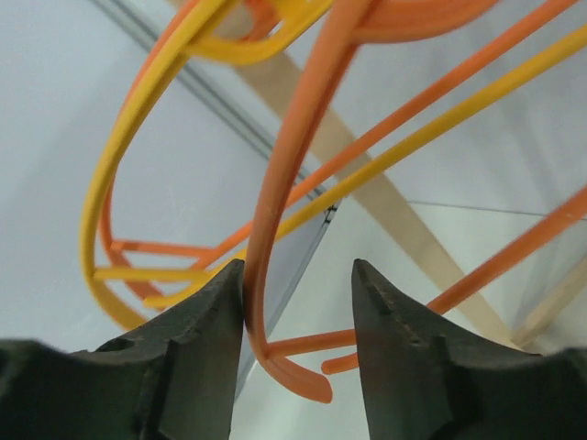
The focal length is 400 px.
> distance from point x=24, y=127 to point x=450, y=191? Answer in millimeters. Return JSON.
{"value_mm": 588}
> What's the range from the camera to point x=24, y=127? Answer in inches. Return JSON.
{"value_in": 20.4}
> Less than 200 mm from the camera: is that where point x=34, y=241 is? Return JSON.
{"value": false}
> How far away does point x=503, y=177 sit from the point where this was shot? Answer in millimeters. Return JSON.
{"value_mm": 480}
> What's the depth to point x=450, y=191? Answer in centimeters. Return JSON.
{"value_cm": 57.2}
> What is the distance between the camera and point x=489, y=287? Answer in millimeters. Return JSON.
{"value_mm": 500}
